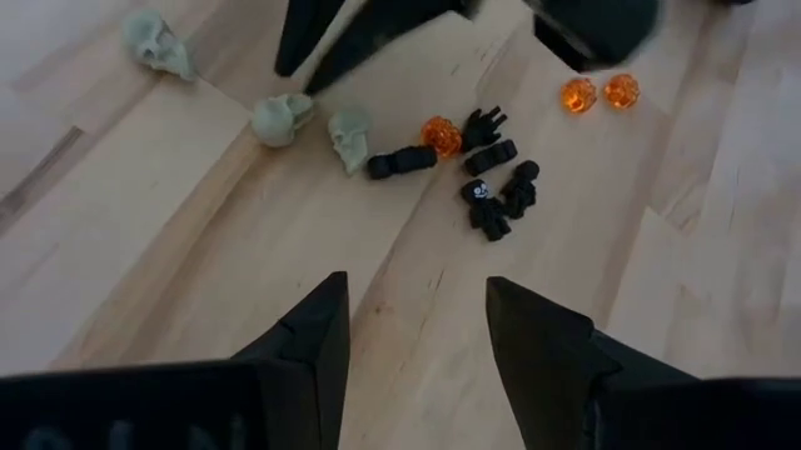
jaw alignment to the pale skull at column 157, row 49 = left by 118 mm / up by 69 mm
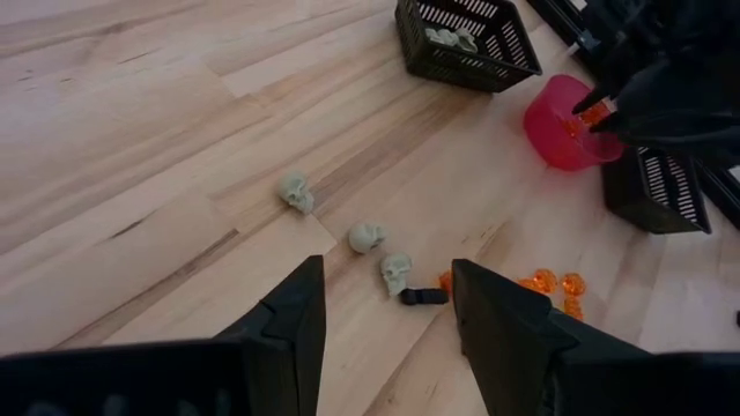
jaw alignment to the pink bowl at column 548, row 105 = right by 185 mm / up by 24 mm
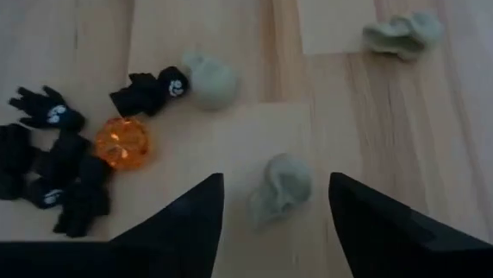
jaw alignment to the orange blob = left by 66 mm / up by 10 mm
